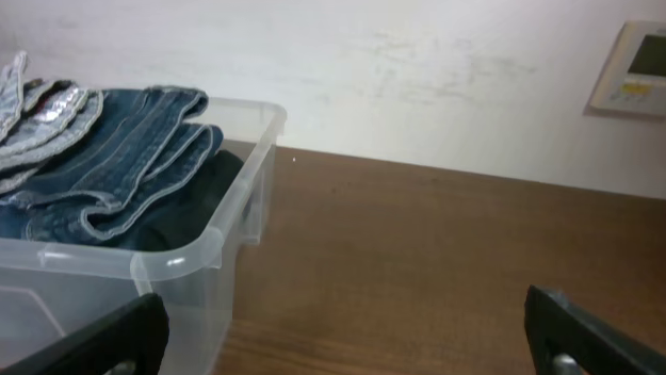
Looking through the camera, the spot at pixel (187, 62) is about 23.4in away.
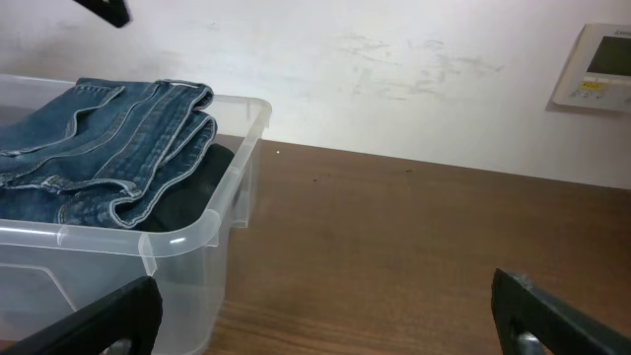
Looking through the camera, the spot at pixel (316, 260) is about 14.1in away.
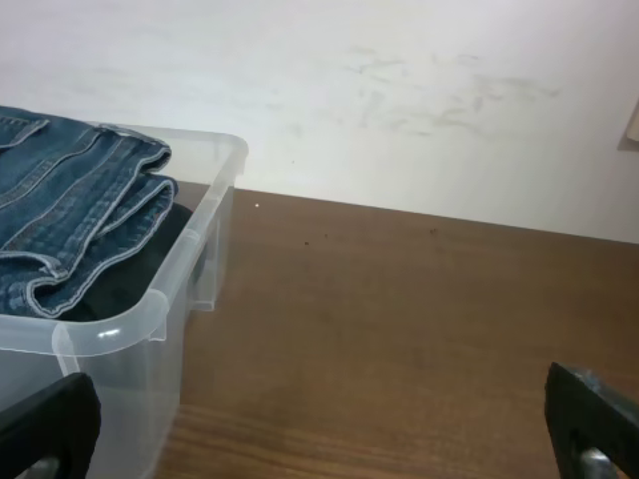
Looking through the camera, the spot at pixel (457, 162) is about 23.3in away.
